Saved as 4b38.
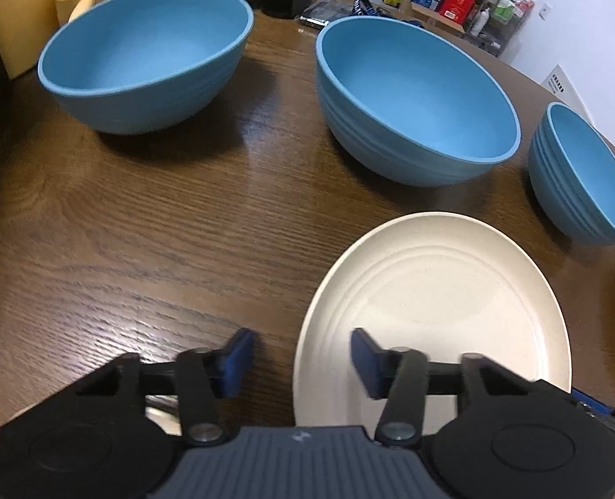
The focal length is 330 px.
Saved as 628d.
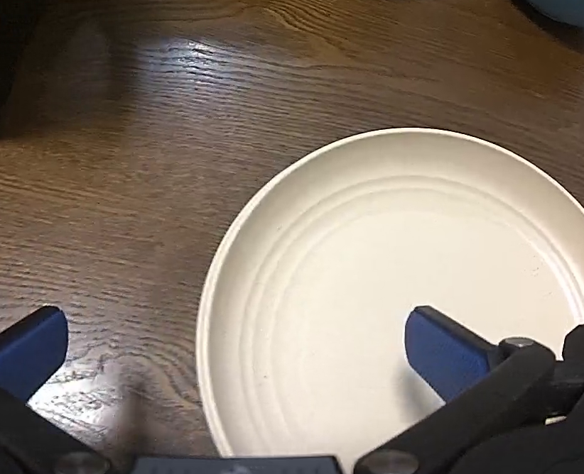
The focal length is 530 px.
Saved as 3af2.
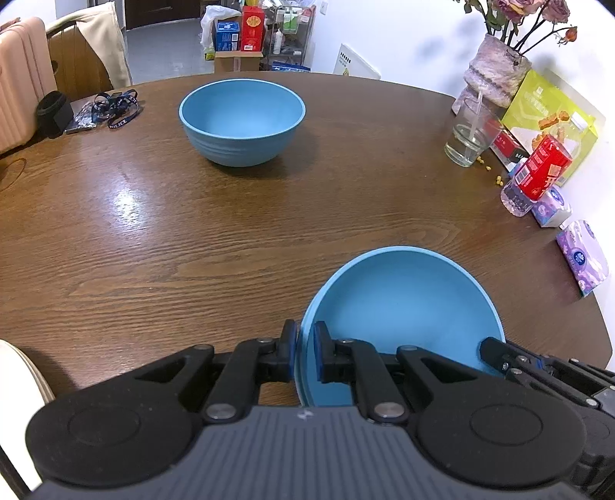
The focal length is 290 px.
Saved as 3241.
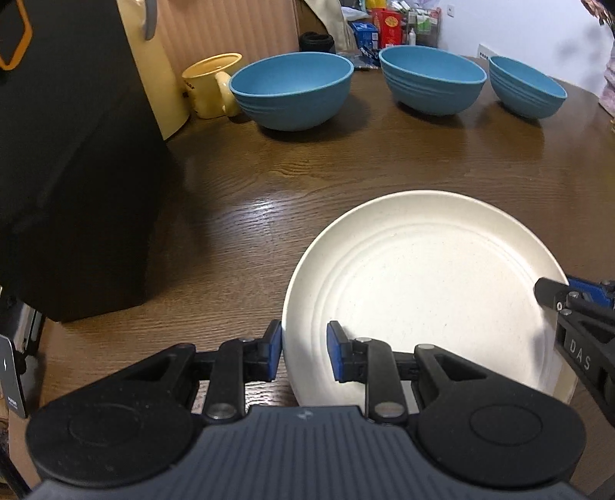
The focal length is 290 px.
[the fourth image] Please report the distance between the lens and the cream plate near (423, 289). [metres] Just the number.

0.183

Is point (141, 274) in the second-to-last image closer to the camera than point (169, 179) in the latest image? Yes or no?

yes

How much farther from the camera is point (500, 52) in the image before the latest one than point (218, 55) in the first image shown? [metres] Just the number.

0.236

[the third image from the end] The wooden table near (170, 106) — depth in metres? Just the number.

0.272

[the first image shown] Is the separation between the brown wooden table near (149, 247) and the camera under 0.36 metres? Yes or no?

yes

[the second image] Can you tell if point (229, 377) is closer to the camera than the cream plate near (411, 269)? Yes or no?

yes

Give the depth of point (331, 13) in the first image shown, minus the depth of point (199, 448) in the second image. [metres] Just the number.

0.112

